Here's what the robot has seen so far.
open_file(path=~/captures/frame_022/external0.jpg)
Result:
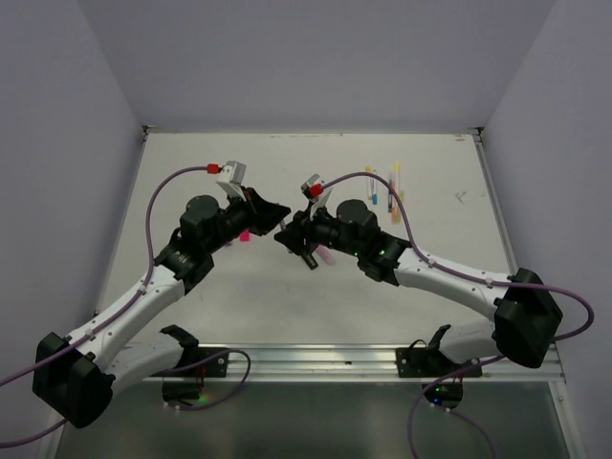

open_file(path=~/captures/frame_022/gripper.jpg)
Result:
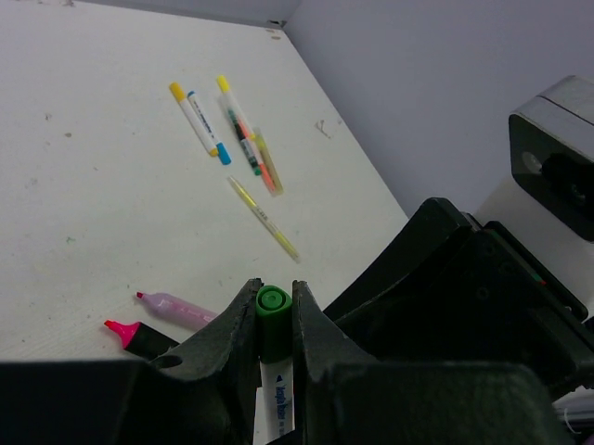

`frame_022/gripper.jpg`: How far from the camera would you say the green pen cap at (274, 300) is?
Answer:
4.8 inches
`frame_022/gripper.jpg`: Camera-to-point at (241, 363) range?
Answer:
3.1 inches
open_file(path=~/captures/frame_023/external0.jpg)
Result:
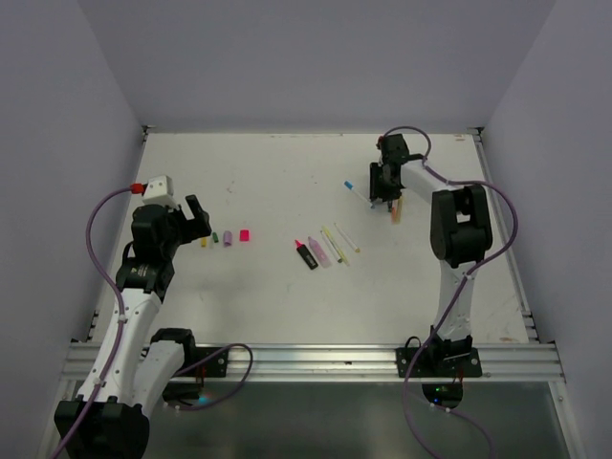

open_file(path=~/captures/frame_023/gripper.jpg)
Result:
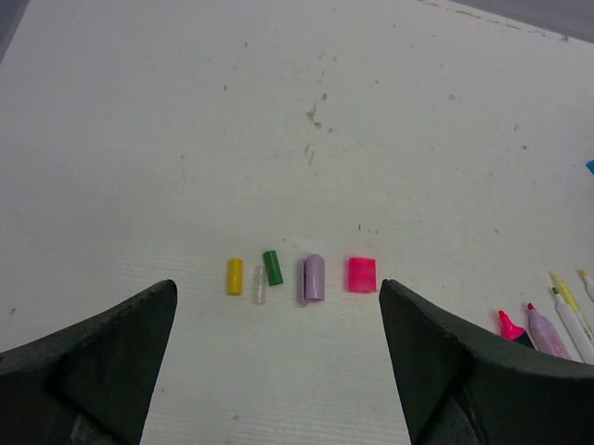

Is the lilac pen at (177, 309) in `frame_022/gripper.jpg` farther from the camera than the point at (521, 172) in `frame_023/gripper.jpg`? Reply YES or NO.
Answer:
NO
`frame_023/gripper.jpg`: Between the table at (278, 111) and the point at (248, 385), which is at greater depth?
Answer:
the table at (278, 111)
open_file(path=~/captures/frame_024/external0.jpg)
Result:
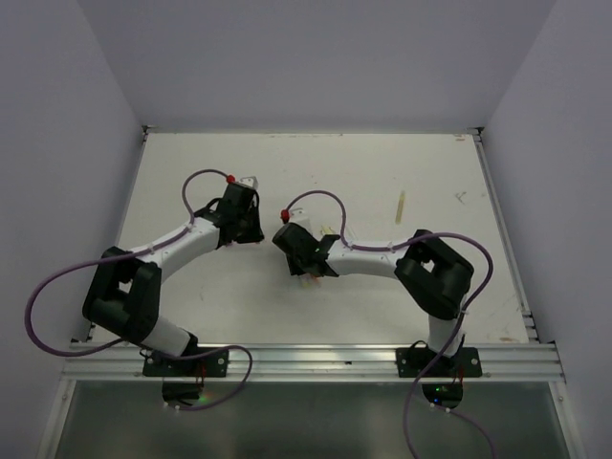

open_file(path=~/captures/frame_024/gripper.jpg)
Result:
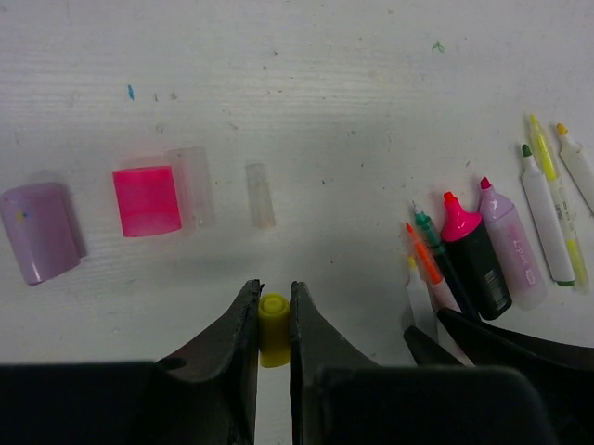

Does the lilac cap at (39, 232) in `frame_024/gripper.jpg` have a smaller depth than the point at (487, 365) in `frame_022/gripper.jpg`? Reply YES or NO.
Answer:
NO
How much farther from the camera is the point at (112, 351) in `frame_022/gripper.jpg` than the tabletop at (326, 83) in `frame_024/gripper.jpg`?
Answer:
5.5 inches
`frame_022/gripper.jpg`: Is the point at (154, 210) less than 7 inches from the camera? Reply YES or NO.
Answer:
NO
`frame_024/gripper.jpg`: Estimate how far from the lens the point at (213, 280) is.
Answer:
7.7 inches
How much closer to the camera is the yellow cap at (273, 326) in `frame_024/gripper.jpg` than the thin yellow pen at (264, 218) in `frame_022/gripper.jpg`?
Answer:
14.8 inches
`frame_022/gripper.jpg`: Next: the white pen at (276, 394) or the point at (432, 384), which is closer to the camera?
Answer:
the point at (432, 384)
